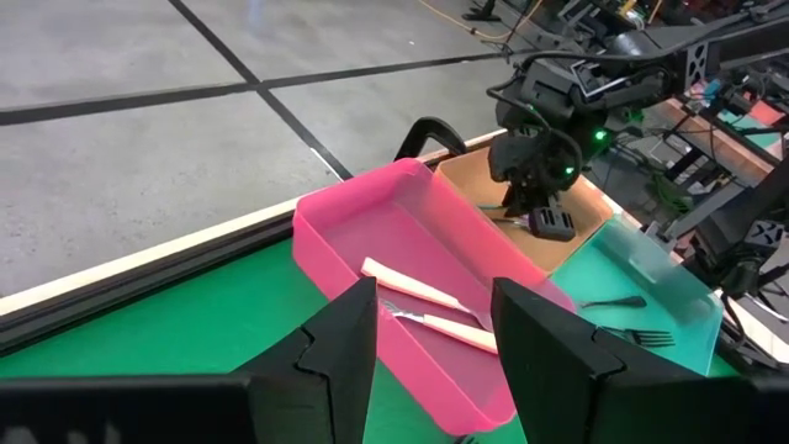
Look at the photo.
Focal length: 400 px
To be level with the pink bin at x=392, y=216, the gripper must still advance 36.9 centimeters.
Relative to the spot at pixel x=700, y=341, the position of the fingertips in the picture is higher.
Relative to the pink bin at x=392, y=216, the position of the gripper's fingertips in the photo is lower.
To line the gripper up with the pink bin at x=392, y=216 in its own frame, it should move 1.9 centimeters left and 10.1 centimeters down.
